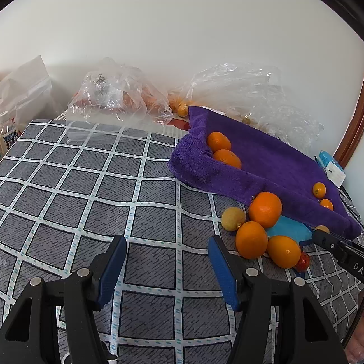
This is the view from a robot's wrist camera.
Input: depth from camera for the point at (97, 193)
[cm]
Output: The depth of the point at (97, 193) is 15.6cm.
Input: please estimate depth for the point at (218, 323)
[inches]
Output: Looking through the camera, the point at (218, 323) is about 3.7in away.
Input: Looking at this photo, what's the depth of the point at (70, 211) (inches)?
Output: Relative to the camera, the point at (70, 211) sits at a depth of 5.2in.
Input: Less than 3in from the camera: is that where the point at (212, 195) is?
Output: No
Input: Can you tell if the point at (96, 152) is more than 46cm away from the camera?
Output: No
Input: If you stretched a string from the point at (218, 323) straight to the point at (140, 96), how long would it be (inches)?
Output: The direct distance between the point at (218, 323) and the point at (140, 96) works out to 13.2in.
